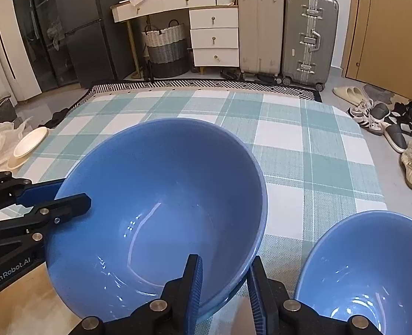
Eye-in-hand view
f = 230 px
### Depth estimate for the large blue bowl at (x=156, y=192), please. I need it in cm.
23.4 cm

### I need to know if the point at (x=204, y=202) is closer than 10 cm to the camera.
No

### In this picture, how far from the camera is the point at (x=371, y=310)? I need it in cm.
15.4 cm

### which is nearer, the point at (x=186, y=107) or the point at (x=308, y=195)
The point at (x=308, y=195)

